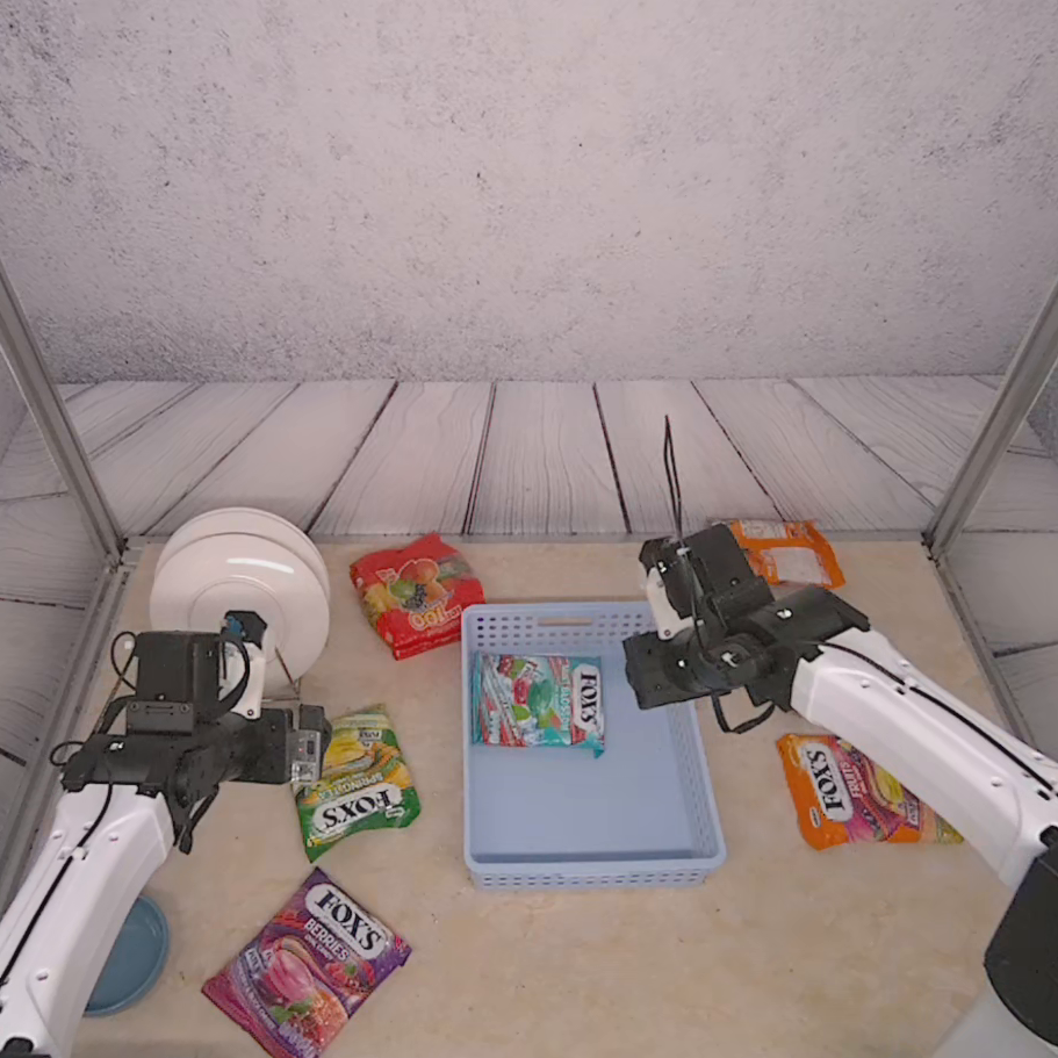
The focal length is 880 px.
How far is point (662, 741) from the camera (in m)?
1.015
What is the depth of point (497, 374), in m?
1.067
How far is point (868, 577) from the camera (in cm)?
120.6
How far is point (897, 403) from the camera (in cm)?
110.6
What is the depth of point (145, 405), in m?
1.101
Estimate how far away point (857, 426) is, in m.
1.136
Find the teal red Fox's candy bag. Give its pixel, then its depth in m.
(531, 704), 1.033 m
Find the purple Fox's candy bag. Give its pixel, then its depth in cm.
(289, 987), 82.4 cm
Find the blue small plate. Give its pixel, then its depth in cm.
(139, 943), 86.5 cm
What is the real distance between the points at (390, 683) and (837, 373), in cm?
66.4
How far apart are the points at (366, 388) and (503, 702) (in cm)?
41.9
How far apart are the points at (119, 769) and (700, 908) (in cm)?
59.9
